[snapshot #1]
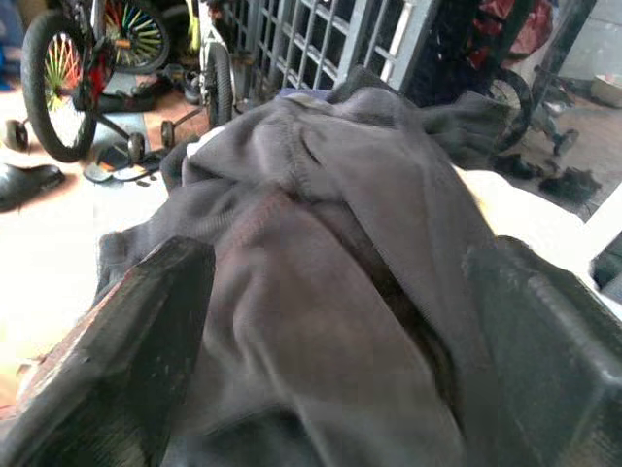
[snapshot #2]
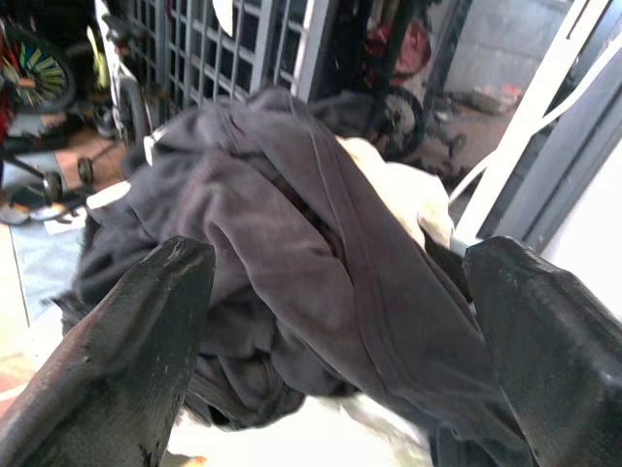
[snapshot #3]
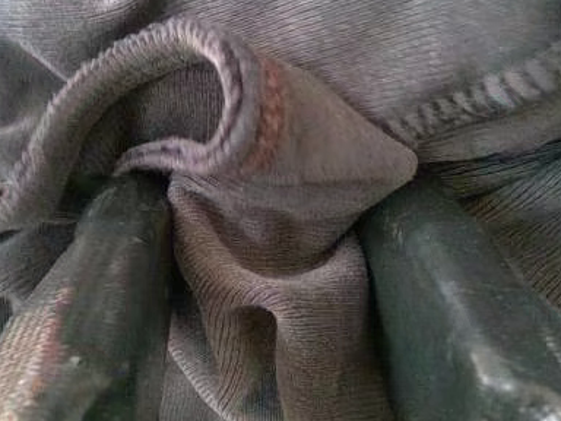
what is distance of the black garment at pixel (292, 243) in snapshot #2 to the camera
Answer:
The scene depth at the black garment at pixel (292, 243) in snapshot #2 is 20.7 cm.
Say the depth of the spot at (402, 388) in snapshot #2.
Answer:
Measured from the camera, the spot at (402, 388) in snapshot #2 is 21.5 cm away.
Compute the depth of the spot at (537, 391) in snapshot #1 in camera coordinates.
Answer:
In camera coordinates, the spot at (537, 391) in snapshot #1 has a depth of 7.2 cm.
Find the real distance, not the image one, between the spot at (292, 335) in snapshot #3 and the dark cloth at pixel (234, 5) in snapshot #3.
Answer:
As the crow flies, the spot at (292, 335) in snapshot #3 to the dark cloth at pixel (234, 5) in snapshot #3 is 4.5 cm.
